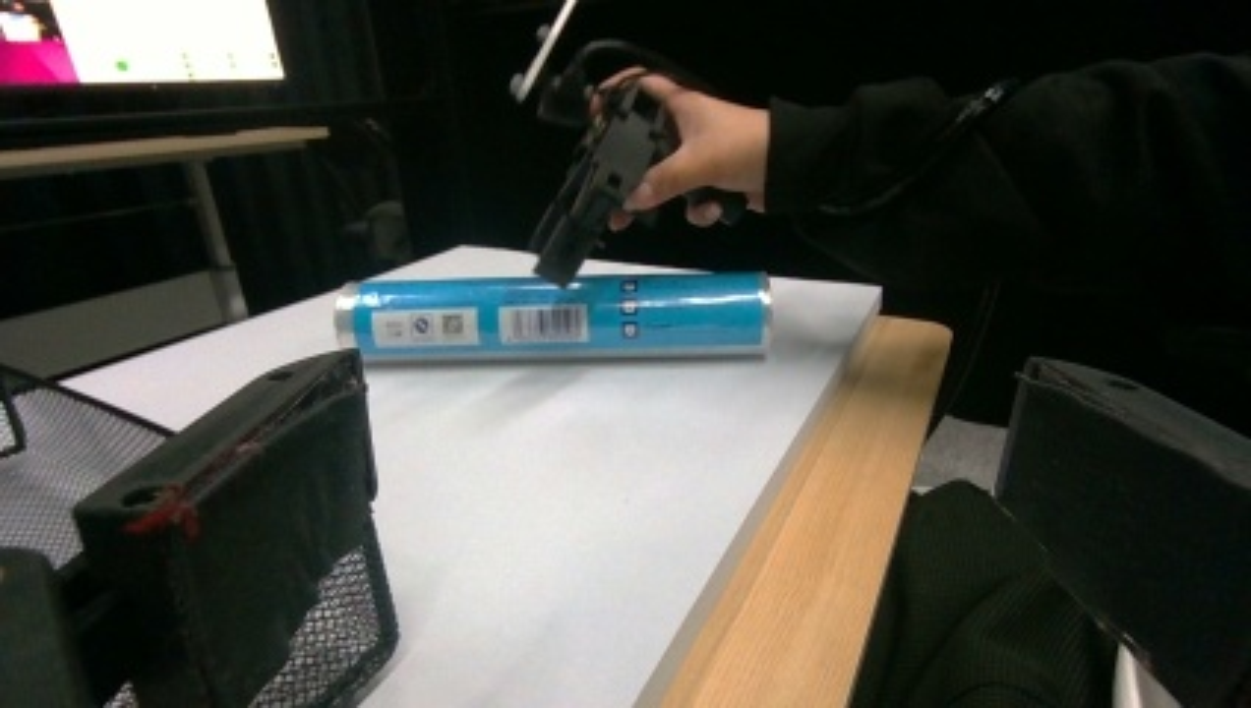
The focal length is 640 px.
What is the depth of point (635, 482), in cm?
32.4
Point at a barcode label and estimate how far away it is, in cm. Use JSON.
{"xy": [532, 325], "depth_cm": 44.2}
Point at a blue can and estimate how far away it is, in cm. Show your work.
Location: (659, 314)
Endpoints: (334, 319), (768, 313)
Span in the image = sqrt((768 - 334)^2 + (319 - 313)^2) = 434 px
True span ≈ 30.1 cm
Depth = focal length * true span / span in the image = 640 * 30.1 / 434 = 44.4 cm
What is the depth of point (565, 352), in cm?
45.4
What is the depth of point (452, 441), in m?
0.369
